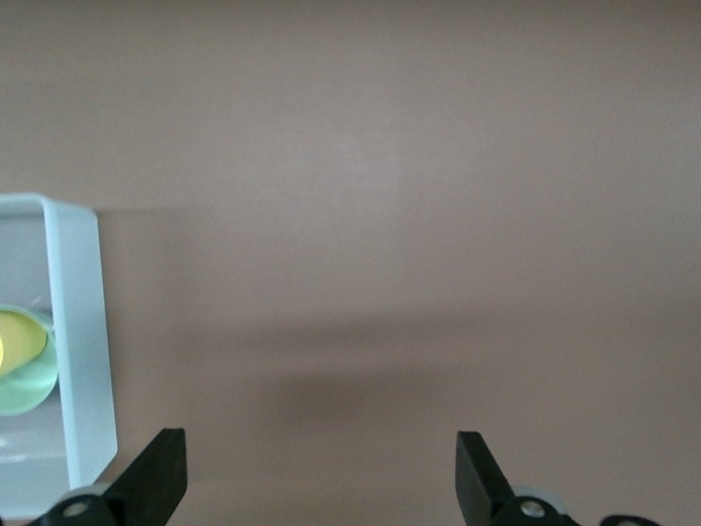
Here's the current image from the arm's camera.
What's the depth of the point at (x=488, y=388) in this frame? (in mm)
557 mm

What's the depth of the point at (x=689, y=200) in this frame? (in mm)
535 mm

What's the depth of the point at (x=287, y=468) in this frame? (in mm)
567 mm

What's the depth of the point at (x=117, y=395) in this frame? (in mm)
559 mm

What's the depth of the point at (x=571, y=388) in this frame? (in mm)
558 mm

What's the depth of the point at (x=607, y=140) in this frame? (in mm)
528 mm

